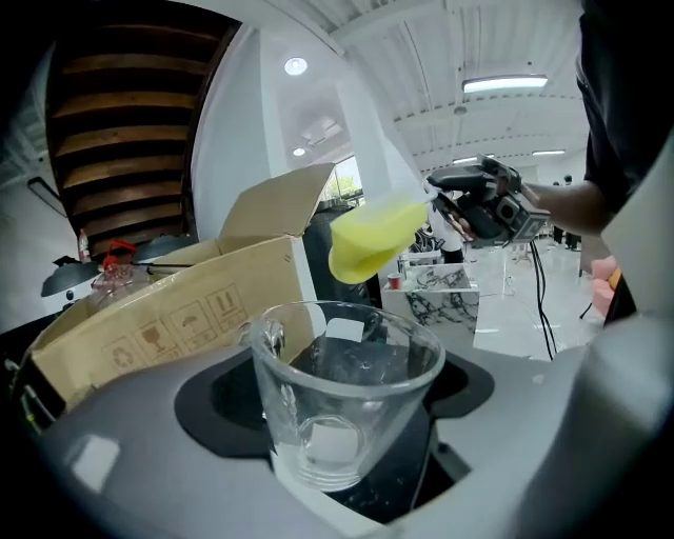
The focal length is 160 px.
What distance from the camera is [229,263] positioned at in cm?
21.7

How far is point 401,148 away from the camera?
2669 mm

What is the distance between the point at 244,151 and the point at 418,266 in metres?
1.246

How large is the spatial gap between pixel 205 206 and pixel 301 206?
1.430 meters

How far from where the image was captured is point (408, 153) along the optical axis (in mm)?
3087

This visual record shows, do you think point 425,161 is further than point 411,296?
Yes

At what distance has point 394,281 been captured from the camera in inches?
31.23

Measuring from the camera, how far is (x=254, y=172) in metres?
0.599

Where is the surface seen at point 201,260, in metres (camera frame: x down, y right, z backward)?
(-0.020, -0.586, -0.553)

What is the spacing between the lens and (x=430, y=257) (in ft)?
4.648

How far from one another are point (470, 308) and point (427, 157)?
4.776 meters

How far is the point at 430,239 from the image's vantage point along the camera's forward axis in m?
1.568

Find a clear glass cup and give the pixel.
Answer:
[339,393]

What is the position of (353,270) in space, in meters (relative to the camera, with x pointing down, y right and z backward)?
(0.003, 0.009, -0.098)

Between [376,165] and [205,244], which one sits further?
[376,165]

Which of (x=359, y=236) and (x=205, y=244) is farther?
(x=205, y=244)

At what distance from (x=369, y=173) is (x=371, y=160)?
4.05 inches

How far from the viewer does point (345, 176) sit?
192.01 inches
